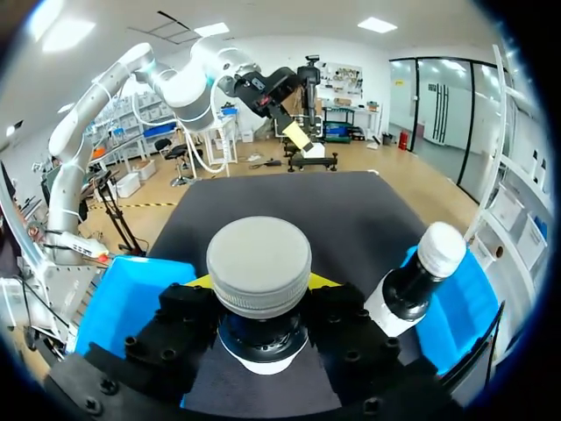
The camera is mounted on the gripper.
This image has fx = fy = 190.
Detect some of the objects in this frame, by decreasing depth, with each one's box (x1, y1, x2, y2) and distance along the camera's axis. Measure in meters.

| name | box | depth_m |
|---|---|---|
| white storage bin | [241, 131, 253, 143] | 3.797 |
| blue plastic bin | [143, 122, 177, 138] | 3.355 |
| red fire extinguisher | [398, 132, 408, 150] | 3.134 |
| white storage bin | [135, 160, 156, 181] | 2.486 |
| white storage bin | [117, 172, 140, 198] | 2.100 |
| black office chair | [154, 138, 172, 158] | 2.094 |
| black workbench | [150, 172, 425, 417] | 0.387 |

